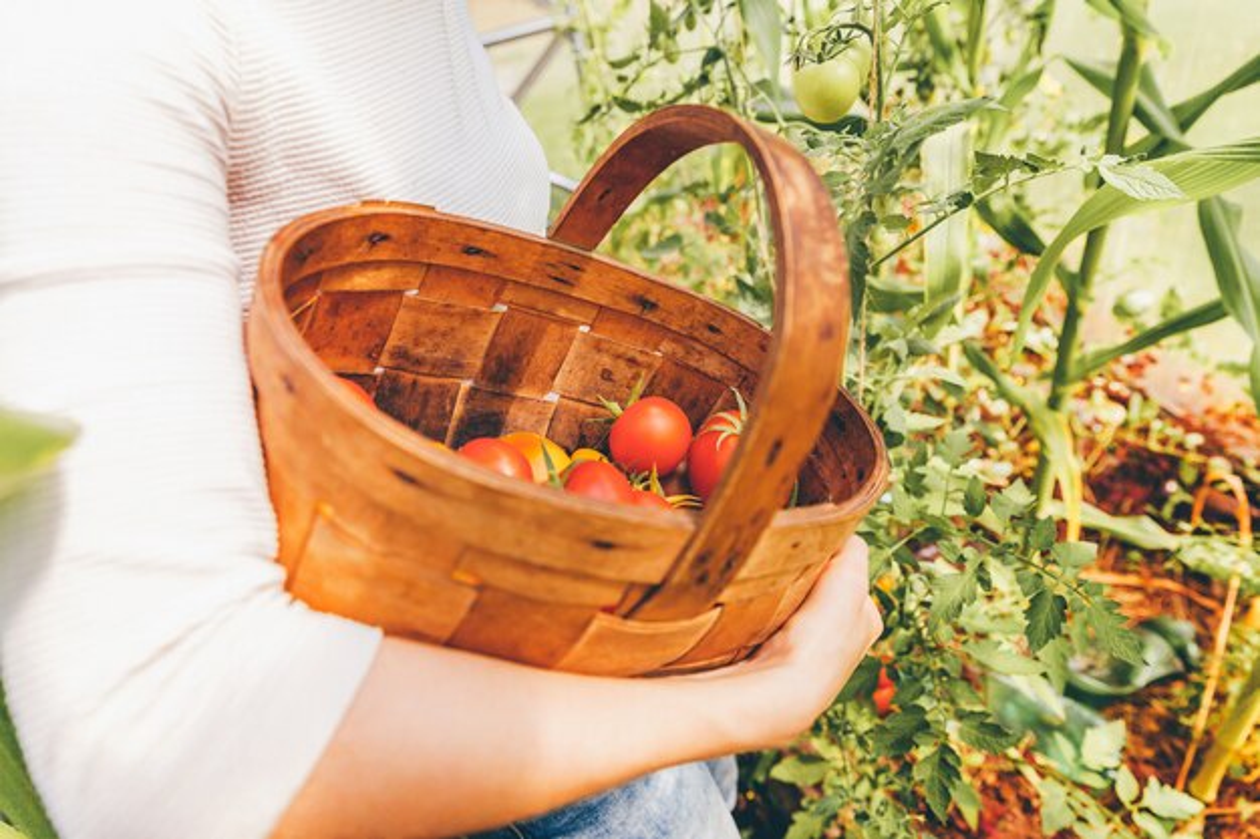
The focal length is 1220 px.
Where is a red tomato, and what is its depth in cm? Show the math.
Pixel: (651, 437)
Edge pixels: (610, 451), (689, 421)
Size in the image = √((689 − 610)² + (451 − 421)²) = 85 px
Actual size ≈ 5.5 cm
Distance = focal length × actual size ÷ size in the image = 1220 × 5.5 ÷ 85 = 78.9 cm
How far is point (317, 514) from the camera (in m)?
0.561
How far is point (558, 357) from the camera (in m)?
0.826
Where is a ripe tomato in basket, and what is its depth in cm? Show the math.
Pixel: (713, 451)
Edge pixels: (695, 491), (731, 411)
Size in the image = √((731 − 695)² + (491 − 411)²) = 88 px
Actual size ≈ 5.8 cm
Distance = focal length × actual size ÷ size in the image = 1220 × 5.8 ÷ 88 = 80.4 cm
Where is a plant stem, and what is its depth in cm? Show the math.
Pixel: (1091, 242)
Edge pixels: (1039, 495), (1144, 1)
Size in the image = √((1144 − 1039)² + (495 − 1)²) = 505 px
Actual size ≈ 46.2 cm
Distance = focal length × actual size ÷ size in the image = 1220 × 46.2 ÷ 505 = 111.6 cm
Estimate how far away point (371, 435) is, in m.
0.526
